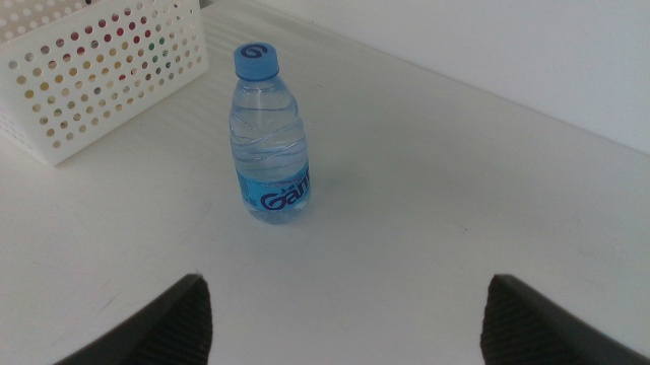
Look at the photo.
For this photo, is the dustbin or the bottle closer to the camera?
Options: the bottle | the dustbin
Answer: the bottle
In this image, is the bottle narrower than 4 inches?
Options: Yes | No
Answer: Yes
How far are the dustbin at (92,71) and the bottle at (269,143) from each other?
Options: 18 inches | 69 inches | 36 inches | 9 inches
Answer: 9 inches
